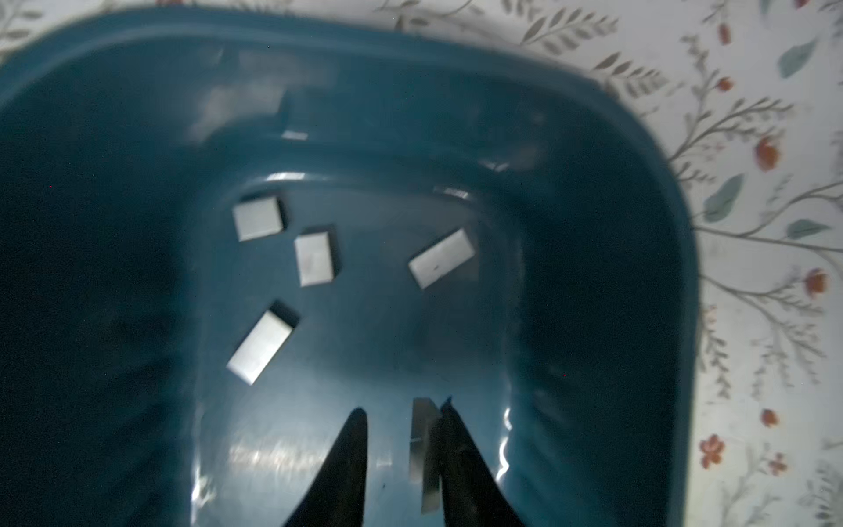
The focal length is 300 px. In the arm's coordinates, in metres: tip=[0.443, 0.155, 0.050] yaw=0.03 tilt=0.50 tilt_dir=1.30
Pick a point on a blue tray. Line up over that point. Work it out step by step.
Blue tray: at (168, 114)
Going straight down, the gripper lands at: (390, 383)
Error right in the picture: about -0.060 m
Error up in the picture: about 0.082 m
Picture right, in the arm's axes = (cos(yaw), sin(yaw)) = (cos(0.03), sin(0.03)) = (1.000, 0.030)
Picture up, in the arm's axes = (-sin(yaw), cos(yaw)) = (-0.030, 1.000)
Move = error right * picture right + error up * picture up = -0.060 * (1.000, 0.030) + 0.082 * (-0.030, 1.000) = (-0.062, 0.080) m
Goal = tip + move = (0.443, 0.155) + (-0.062, 0.080) = (0.381, 0.235) m
Distance to move = sqrt((-0.062)^2 + 0.080^2) = 0.101 m
Lined up already (within 0.02 m)? 0.101 >= 0.02, so no
